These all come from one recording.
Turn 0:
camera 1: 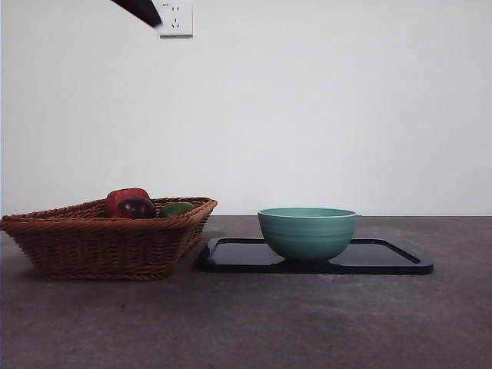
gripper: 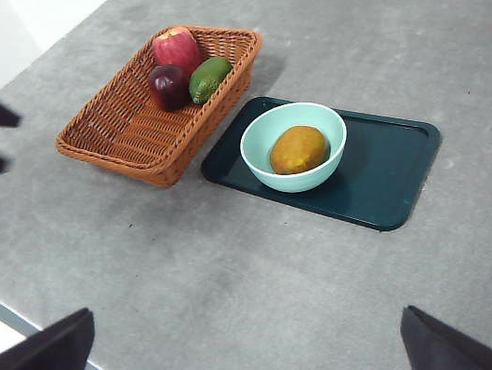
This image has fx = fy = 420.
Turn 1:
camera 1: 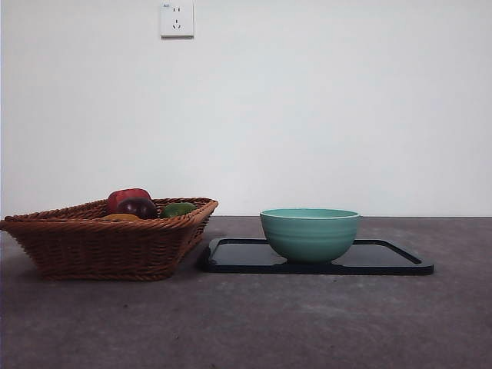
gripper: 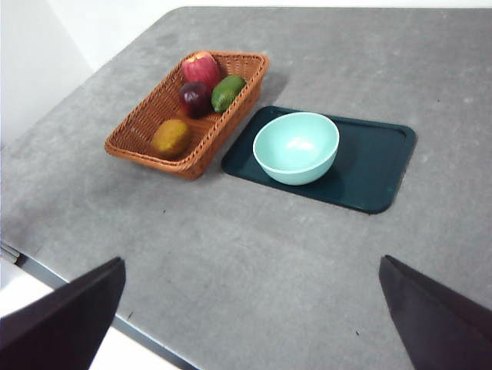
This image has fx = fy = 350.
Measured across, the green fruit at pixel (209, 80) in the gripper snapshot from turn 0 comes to 41 millimeters.
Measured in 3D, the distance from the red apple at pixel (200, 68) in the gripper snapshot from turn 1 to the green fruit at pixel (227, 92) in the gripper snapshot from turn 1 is 87 millimeters.
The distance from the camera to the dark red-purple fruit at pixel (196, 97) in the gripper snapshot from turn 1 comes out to 608 millimeters.
